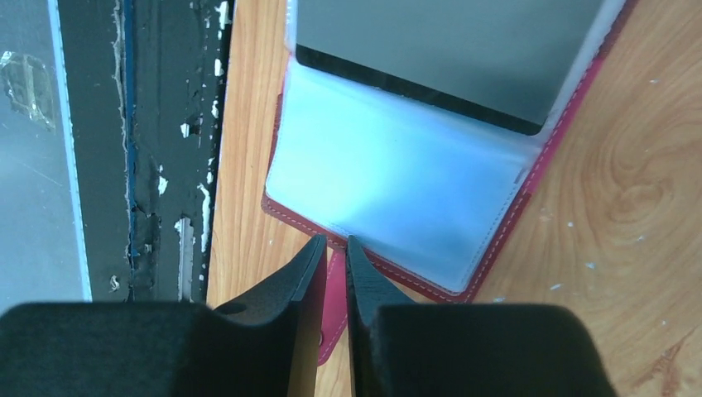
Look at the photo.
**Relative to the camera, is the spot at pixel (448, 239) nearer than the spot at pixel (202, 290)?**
Yes.

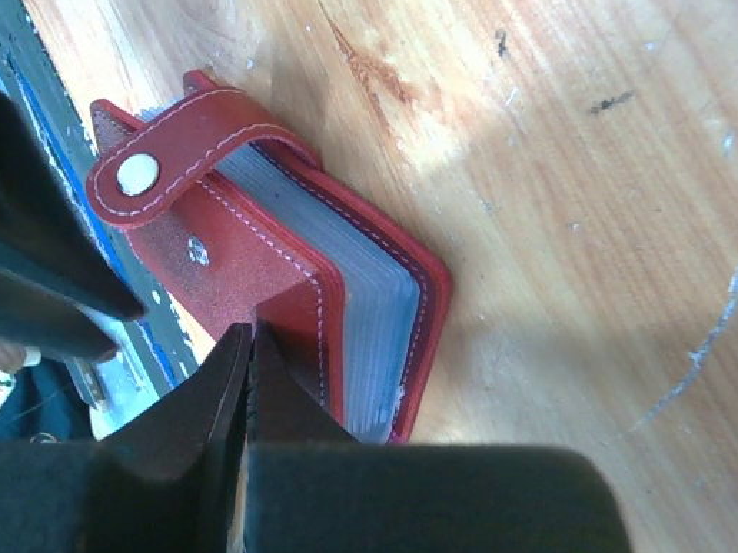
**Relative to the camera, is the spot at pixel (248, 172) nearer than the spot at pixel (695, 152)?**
No.

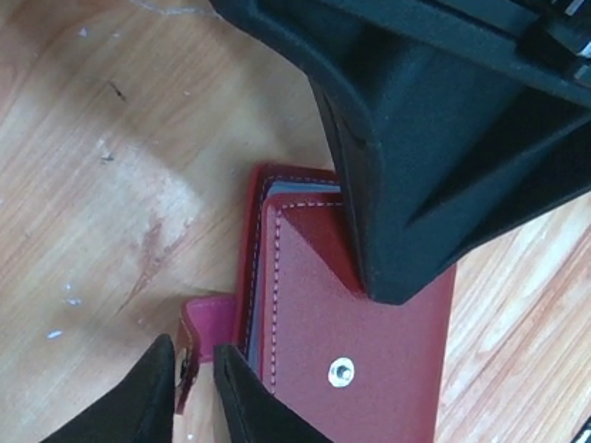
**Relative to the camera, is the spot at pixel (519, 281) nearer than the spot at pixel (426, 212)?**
No.

